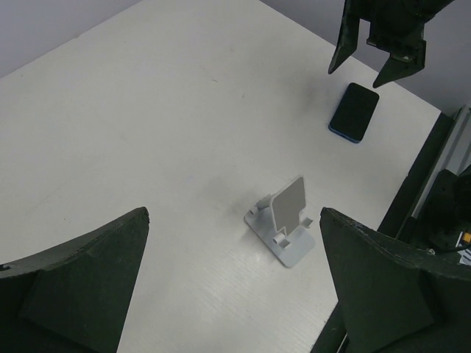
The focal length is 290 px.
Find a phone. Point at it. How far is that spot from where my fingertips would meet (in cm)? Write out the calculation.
Where the fingertips would meet: at (234, 214), depth ≈ 14.9 cm
Phone: at (355, 109), depth ≈ 59.1 cm
Ahead = object depth - fingertip depth = 59.1 - 14.9 = 44.2 cm
Right of the fingertips ≈ 24.5 cm
Down from the fingertips ≈ -16.4 cm
Straight-line distance = √(ahead² + right² + down²) = √(44.2² + 24.5² + (-16.4)²) = 53.1 cm
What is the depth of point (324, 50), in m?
0.670
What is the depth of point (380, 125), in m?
0.591
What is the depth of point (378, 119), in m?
0.597
